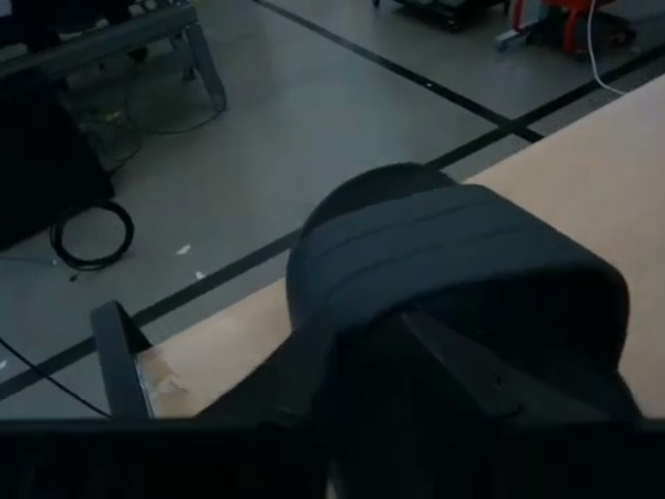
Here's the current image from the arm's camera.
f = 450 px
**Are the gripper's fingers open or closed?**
They appear to be open.

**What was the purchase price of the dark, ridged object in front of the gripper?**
The photo cannot show its price.

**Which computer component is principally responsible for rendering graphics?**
The graphics processing unit (GPU)

**Work out how far the spot at pixel (67,56) is from the wide strap at (462,257).**
7.5 ft

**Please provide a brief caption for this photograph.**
Robot gripper at a dark, ridged object

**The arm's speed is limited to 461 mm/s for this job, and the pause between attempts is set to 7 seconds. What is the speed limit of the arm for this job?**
461 mm/s

**Length of the straight line joining the spot at pixel (550,79) and the spot at pixel (561,71)?**
0.3 ft

